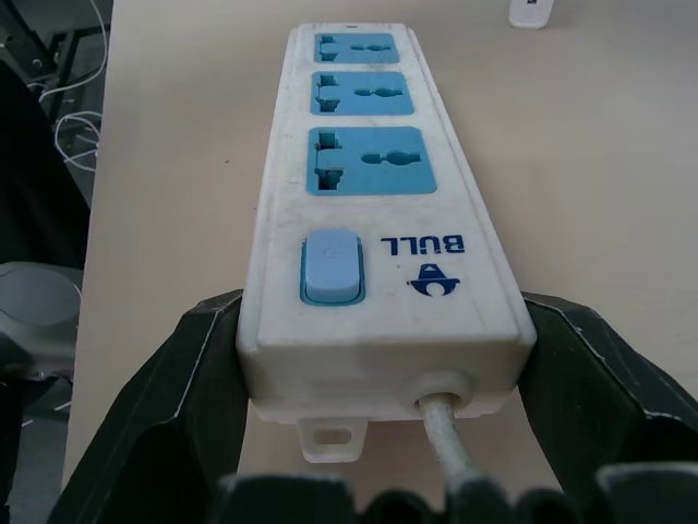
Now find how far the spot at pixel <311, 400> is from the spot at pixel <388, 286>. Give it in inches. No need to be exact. ~1 in
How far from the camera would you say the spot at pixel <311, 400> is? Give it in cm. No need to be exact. It's about 8 cm away.
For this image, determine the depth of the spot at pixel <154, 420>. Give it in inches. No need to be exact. 2 in.
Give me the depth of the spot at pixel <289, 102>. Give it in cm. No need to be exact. Roughly 13 cm.
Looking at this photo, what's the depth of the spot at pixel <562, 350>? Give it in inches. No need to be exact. Somewhere near 3 in.
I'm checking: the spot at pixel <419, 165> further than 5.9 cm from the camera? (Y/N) Y
